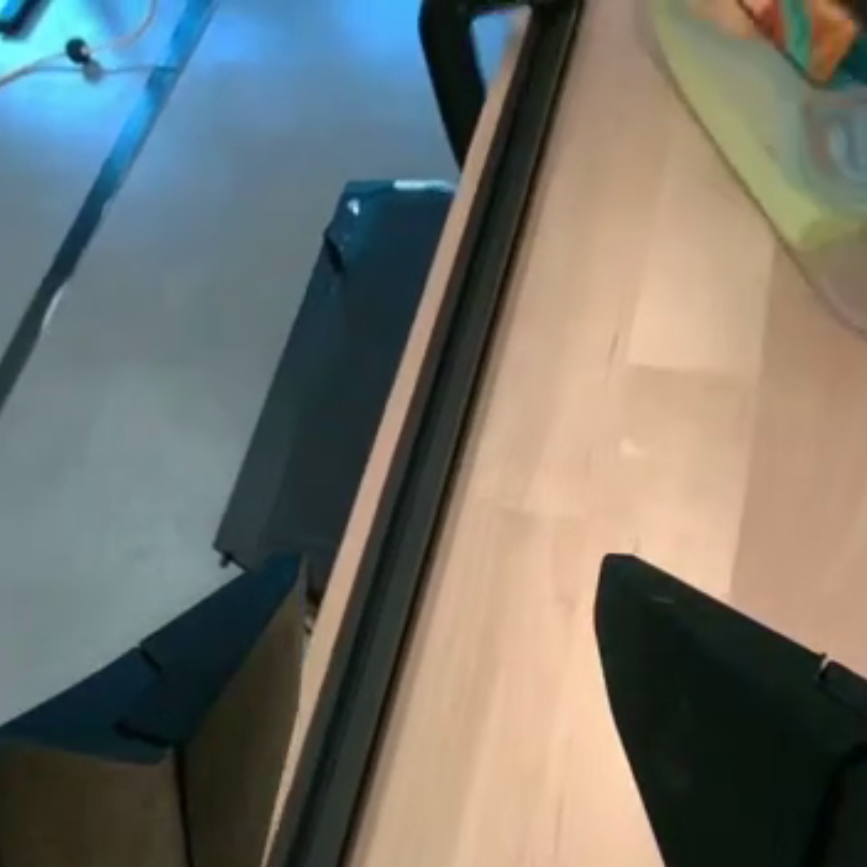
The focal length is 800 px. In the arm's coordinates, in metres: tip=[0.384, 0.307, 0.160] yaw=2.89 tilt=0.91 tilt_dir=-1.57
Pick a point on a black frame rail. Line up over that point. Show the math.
Black frame rail: pixel (319, 818)
Where the gripper would land: (583, 771)
Offset right in the image ≈ -0.083 m
Offset up in the image ≈ -0.012 m
Image right, in the arm's axes = (cos(yaw), sin(yaw)) = (cos(2.89), sin(2.89)) = (-0.969, 0.249)
Image up, in the arm's axes = (-sin(yaw), cos(yaw)) = (-0.249, -0.969)
Move = offset right × image right + offset up × image up = -0.083 × (-0.969, 0.249) + (-0.012) × (-0.249, -0.969) = (0.083, -0.009) m
Goal = tip + move = (0.384, 0.307) + (0.083, -0.009) = (0.467, 0.298) m
Length of the move = √(0.083² + (-0.009)²) = 0.083 m
Lined up before the move (within 0.02 m)? 0.083 ≥ 0.02, so no
